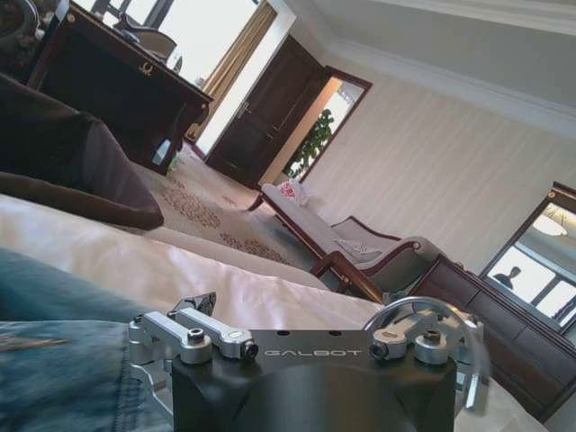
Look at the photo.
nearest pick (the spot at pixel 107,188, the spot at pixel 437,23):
spot at pixel 107,188
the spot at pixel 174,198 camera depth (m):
2.79
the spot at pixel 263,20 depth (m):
4.77
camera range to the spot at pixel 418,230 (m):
3.47
